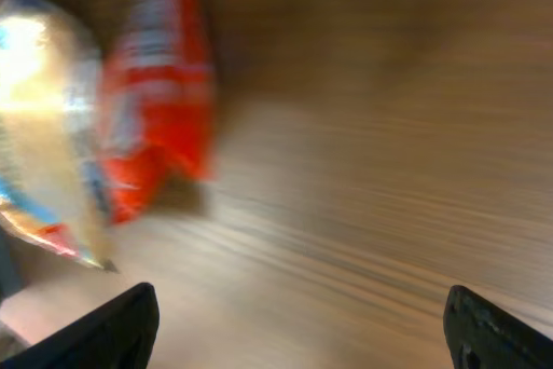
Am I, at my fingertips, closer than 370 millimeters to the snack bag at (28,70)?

Yes

